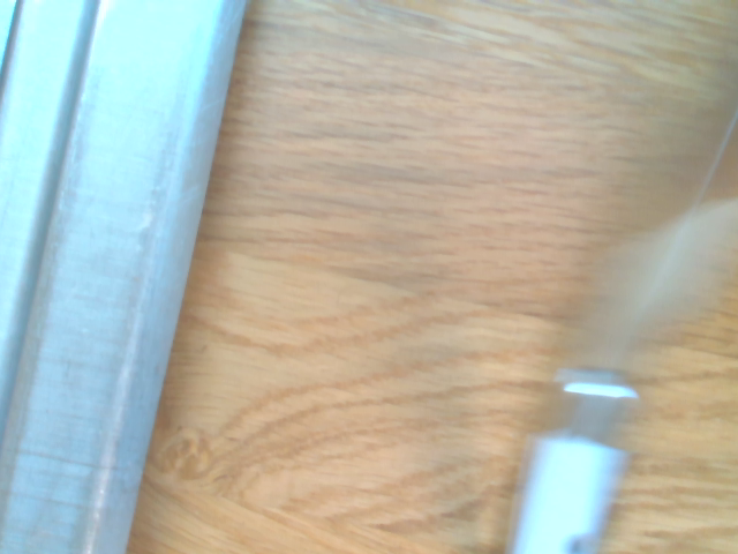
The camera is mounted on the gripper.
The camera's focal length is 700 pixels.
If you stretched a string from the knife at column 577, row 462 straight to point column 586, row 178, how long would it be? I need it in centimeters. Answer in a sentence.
It comes to 5.6 centimeters.
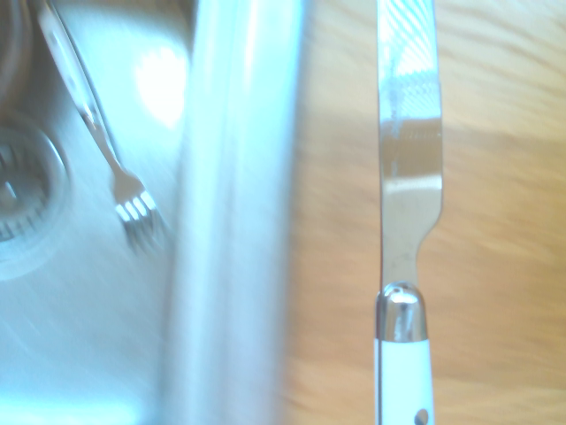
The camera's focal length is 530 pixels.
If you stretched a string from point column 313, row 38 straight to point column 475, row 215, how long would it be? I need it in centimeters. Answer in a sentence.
It comes to 9.5 centimeters.
